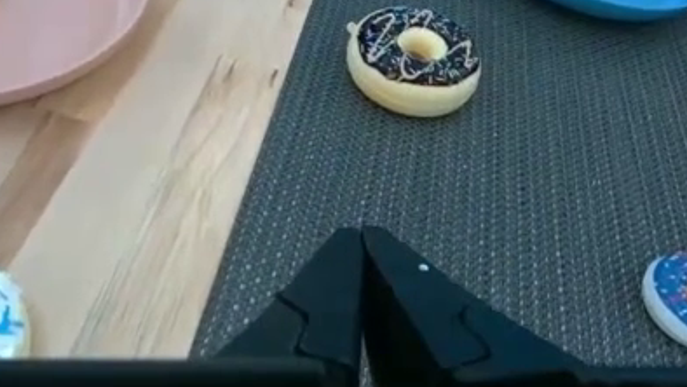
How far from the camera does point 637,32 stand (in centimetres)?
45.0

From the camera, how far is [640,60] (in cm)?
42.8

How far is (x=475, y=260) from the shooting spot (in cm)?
30.0

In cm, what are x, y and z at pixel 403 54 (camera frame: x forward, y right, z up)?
(33.9, 3.6, 8.4)

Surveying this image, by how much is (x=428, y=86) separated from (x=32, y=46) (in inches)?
9.27

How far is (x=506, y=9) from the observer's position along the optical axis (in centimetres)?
43.5

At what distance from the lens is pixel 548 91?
0.389 metres

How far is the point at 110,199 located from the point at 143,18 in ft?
0.469

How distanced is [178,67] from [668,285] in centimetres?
29.6

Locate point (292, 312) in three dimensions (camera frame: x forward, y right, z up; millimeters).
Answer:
(71, -6, -15)

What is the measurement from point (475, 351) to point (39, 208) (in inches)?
10.41

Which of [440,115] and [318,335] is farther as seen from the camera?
[440,115]

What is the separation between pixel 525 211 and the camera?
12.79 inches

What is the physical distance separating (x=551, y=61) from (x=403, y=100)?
14.2 centimetres

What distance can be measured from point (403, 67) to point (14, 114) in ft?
0.724

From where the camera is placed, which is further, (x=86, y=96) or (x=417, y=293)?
(x=86, y=96)

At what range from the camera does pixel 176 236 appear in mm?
276

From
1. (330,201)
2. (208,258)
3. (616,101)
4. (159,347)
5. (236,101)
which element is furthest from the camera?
(616,101)

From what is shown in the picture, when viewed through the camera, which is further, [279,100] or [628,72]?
[628,72]

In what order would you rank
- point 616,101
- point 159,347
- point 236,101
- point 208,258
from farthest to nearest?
point 616,101
point 236,101
point 208,258
point 159,347

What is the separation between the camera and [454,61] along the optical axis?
342 millimetres

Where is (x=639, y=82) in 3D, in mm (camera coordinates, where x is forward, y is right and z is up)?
(412, 212, 80)

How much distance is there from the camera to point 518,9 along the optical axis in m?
0.438
